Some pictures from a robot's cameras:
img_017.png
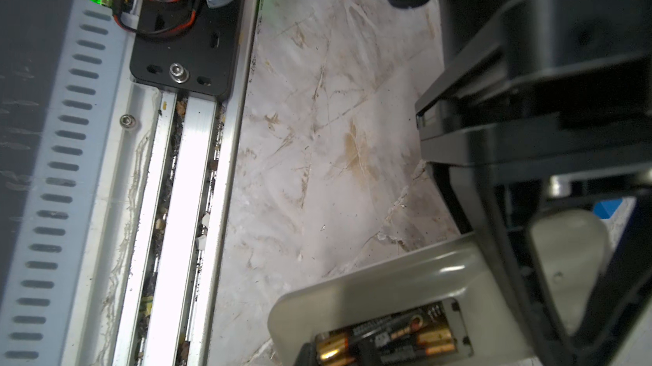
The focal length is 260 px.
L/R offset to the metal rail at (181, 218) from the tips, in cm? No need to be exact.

12 cm to the left

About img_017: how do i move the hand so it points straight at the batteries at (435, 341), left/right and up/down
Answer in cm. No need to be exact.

4 cm to the right; 0 cm up

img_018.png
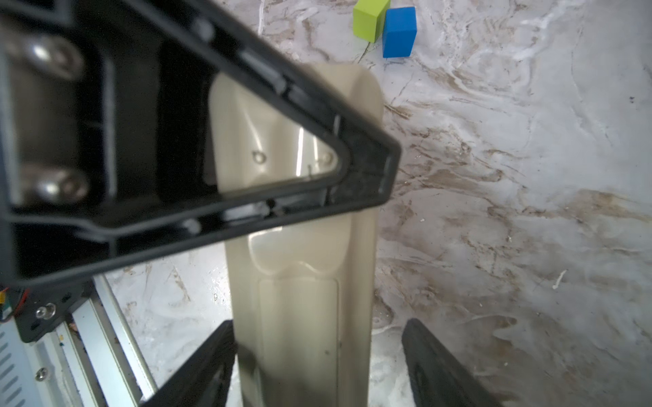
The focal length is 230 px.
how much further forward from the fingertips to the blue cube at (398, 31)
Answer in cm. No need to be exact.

22 cm

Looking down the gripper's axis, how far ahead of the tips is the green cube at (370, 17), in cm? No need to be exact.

24 cm

